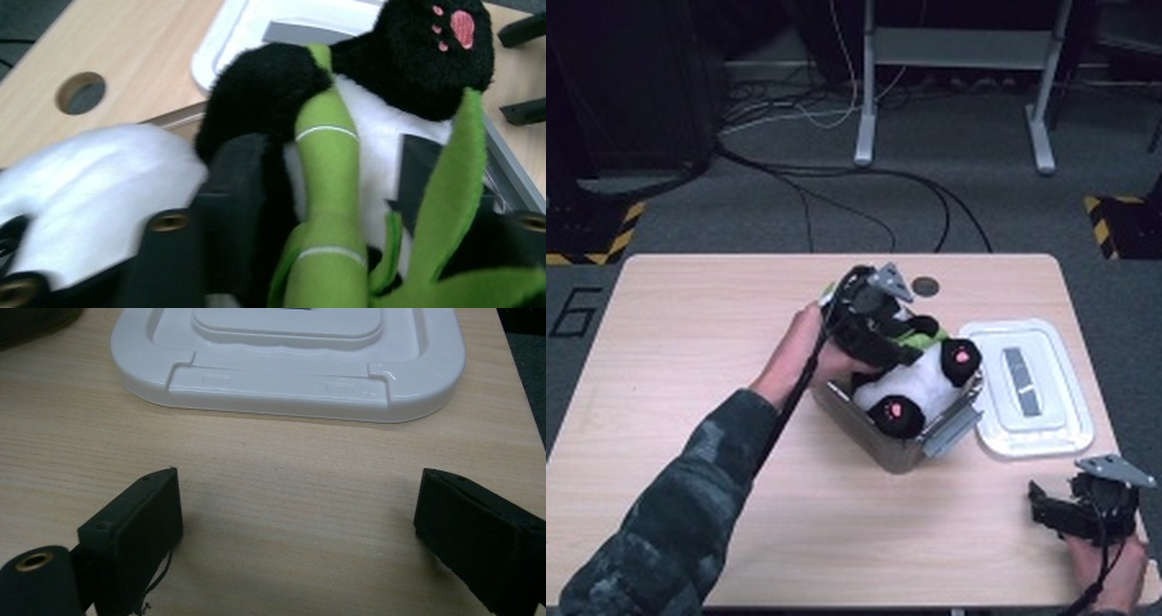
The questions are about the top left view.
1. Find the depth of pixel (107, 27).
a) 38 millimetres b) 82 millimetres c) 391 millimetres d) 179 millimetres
c
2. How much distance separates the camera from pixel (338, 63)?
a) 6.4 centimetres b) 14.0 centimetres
b
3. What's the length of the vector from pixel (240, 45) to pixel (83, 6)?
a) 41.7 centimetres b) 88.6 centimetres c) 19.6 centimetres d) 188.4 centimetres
c
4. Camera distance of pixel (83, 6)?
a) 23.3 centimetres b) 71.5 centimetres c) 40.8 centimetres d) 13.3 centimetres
c
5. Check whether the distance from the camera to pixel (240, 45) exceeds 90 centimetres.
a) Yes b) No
b
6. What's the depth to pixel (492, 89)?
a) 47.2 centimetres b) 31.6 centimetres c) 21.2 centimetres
b
